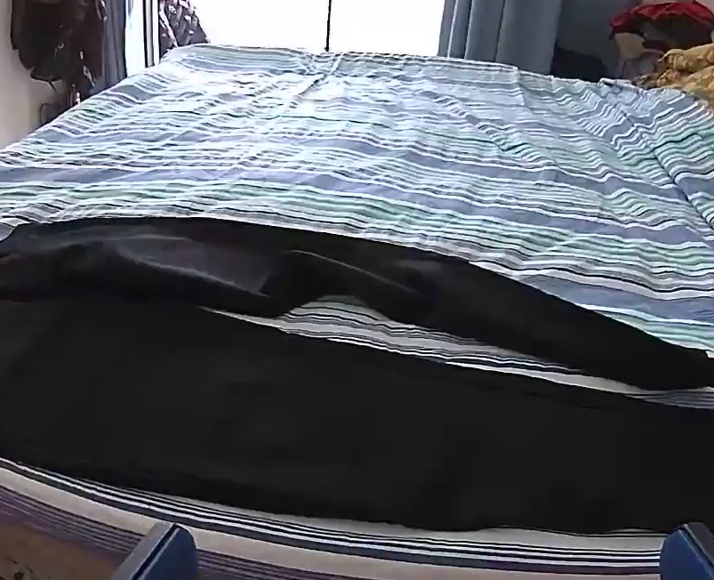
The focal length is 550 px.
Q1. Which is farther out, point (228,459) or point (685,63)? Format: JSON
A1. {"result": "point (685,63)"}

Q2. How far is point (45,422) from point (35,266) in centimeters? Format: JSON
A2. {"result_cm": 23.3}

Q3. Going by depth from the camera, is point (400,2) the nearer one relative to point (45,422)? Format: JSON
A3. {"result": false}

Q4. Which of the two, point (303,125) or point (35,266), is further from the camera? Format: JSON
A4. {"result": "point (303,125)"}

